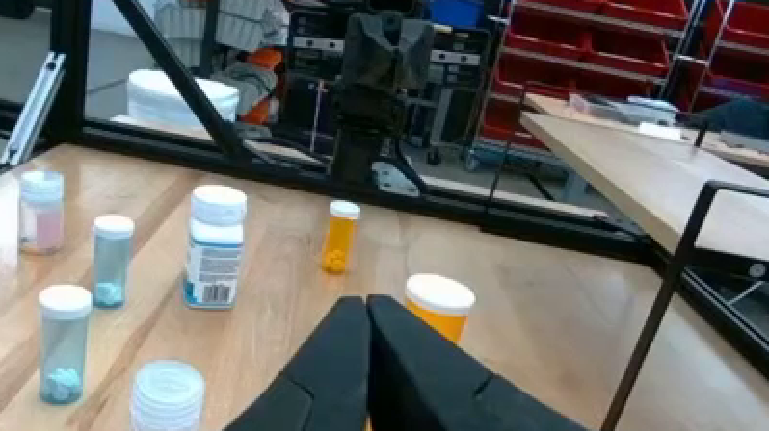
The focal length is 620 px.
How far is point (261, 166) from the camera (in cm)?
75.1
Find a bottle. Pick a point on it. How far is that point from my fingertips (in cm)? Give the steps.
Where the fingertips would meet: pixel (361, 318), depth ~ 10.9 cm
Bottle: pixel (218, 202), depth ~ 43.7 cm
Forward = object depth - fingertip depth = 43.7 - 10.9 = 32.8 cm
Right of the fingertips ~ -6.8 cm
Down from the fingertips ~ -2.6 cm
Distance = sqrt(forward**2 + right**2 + down**2) = sqrt(32.8**2 + (-6.8)**2 + (-2.6)**2) = 33.6 cm
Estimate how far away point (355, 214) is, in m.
0.536
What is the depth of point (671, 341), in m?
0.548
